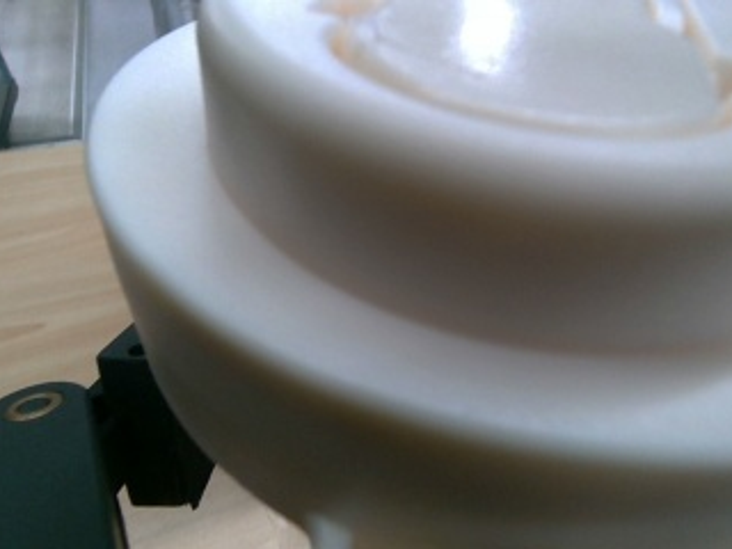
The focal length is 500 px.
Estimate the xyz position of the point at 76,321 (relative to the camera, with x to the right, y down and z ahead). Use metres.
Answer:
(-0.162, 0.026, 0.291)

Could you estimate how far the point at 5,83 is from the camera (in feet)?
5.570

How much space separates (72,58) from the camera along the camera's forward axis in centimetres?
201.7

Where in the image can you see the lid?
(492, 284)

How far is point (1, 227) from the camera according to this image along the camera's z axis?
13.46 inches

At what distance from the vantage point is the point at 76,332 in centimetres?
28.5

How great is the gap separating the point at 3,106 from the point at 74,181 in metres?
1.616

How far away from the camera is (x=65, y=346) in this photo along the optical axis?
0.279 m

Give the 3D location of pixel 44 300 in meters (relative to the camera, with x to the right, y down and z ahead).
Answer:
(-0.185, 0.015, 0.301)

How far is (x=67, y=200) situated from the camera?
14.33 inches

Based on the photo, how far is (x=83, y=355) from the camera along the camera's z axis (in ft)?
0.904

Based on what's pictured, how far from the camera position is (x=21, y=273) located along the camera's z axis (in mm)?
314
